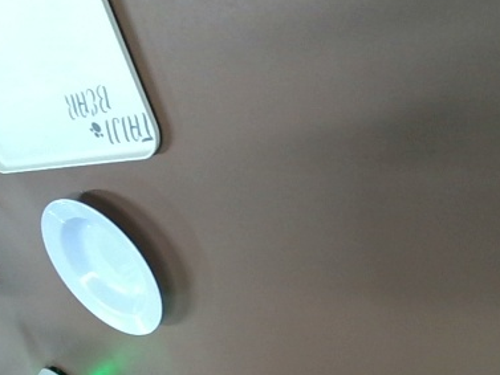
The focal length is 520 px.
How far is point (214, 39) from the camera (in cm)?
44.4
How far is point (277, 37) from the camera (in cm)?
40.9
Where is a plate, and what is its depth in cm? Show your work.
Location: (100, 264)
Edges: (45, 210), (158, 324)
Apparent span = √((158 - 45)² + (324 - 210)²) = 161 px
Actual span ≈ 21.6 cm
Depth = focal length × actual span / apparent span = 520 × 21.6 / 161 = 69.8 cm
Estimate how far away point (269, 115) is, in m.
0.452
